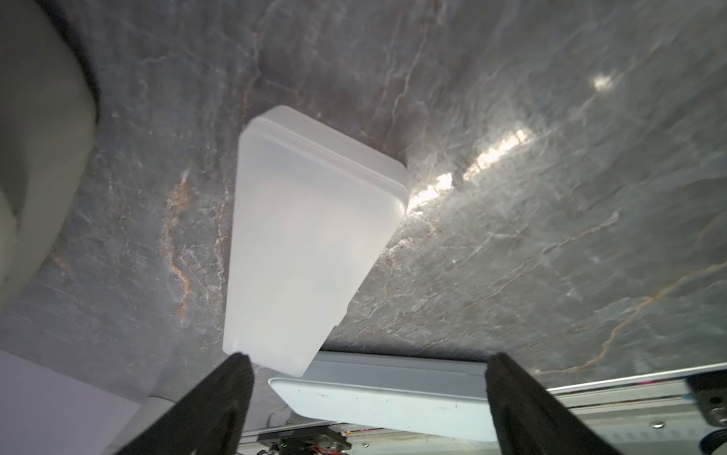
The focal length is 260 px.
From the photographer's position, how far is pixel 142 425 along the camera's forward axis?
42.0 centimetres

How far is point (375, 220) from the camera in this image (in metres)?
0.108

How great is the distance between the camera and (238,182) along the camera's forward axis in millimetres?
108

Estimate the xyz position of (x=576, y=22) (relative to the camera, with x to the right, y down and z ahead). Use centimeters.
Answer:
(6.7, -6.1, 8.1)

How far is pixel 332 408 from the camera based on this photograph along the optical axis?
9.40 inches

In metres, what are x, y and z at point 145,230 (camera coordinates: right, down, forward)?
(-0.144, 0.002, 0.174)

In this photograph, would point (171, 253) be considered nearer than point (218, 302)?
Yes

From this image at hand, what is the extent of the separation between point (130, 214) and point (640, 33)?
25.6 cm

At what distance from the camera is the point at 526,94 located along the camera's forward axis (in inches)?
3.73

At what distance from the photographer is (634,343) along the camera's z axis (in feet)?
0.556

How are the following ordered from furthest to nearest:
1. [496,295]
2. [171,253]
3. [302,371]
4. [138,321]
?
[138,321]
[302,371]
[171,253]
[496,295]

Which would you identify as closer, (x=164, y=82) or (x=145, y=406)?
(x=164, y=82)

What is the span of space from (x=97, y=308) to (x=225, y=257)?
0.611 feet

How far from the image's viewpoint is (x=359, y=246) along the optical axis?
11.9 centimetres

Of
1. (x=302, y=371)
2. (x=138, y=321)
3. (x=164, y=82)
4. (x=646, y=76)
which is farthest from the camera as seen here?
(x=138, y=321)

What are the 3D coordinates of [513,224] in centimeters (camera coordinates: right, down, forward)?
(7.4, -0.2, 12.9)

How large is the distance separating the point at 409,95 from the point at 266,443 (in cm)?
59.0

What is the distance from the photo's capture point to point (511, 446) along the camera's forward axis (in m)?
0.082

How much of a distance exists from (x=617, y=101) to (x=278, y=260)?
0.498ft

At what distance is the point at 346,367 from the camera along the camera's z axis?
0.703ft

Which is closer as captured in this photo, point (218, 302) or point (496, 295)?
point (496, 295)

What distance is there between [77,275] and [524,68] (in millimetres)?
337

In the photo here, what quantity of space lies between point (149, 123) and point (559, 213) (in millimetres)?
199
